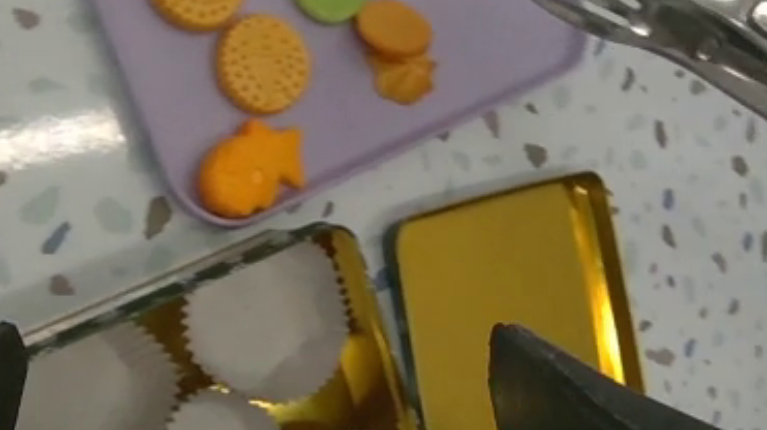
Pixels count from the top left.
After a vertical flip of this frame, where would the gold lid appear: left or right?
Right.
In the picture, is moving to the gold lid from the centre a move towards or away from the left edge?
Away from.
